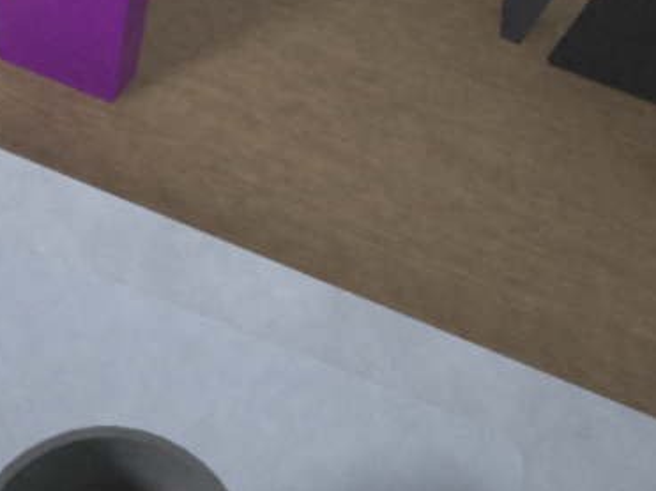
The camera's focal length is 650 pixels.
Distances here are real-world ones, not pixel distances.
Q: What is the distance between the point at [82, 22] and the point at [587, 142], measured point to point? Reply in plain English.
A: Best guess: 5.4 feet.
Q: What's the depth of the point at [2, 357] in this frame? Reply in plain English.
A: Roughly 0.8 feet from the viewpoint.
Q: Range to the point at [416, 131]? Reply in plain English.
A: 6.9 feet or so.
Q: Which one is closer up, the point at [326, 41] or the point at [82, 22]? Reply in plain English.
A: The point at [82, 22] is nearer the lens.
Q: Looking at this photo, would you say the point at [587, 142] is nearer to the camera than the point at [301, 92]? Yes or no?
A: no
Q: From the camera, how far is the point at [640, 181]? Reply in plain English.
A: Its depth is about 7.6 feet.
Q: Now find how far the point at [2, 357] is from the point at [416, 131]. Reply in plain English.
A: Best guess: 6.3 feet.
